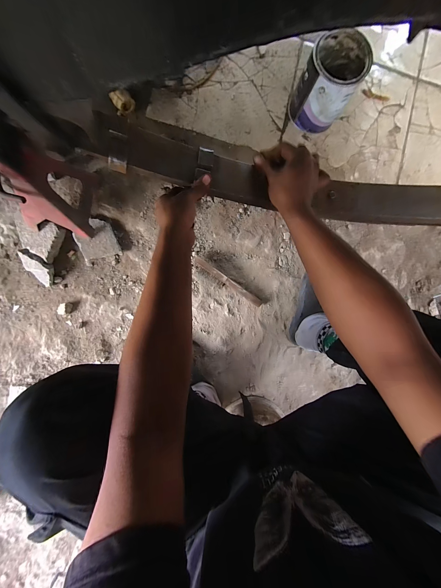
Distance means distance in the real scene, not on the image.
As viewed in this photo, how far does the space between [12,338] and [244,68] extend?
1022 millimetres

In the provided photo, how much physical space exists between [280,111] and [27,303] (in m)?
0.92

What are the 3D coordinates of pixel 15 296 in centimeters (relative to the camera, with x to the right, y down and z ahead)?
(-58.0, 0.8, 60.6)

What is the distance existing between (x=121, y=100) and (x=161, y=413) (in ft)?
2.37

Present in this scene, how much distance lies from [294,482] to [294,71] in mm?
964

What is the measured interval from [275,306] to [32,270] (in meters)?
0.70

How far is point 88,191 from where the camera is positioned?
56.2 centimetres

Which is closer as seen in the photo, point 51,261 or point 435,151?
point 51,261

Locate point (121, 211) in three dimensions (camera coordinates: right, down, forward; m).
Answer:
(-0.277, -0.230, 0.598)

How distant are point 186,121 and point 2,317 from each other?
0.76 metres

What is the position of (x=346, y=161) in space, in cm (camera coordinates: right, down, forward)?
(38.7, -40.5, 65.6)

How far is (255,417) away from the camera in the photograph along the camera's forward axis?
553 mm

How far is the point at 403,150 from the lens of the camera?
676 millimetres

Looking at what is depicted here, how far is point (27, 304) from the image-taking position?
0.61m

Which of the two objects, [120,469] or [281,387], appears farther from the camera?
[281,387]

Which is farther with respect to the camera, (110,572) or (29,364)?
(29,364)

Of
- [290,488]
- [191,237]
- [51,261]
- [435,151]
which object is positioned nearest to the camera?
[290,488]

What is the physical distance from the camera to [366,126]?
65.5cm

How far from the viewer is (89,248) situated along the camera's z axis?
58.0 cm

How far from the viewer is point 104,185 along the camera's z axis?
0.59m

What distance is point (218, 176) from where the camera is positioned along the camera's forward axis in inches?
15.11

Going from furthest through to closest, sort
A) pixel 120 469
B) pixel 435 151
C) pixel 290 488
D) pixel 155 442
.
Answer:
pixel 435 151, pixel 290 488, pixel 155 442, pixel 120 469

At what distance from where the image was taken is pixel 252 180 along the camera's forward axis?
0.41 m
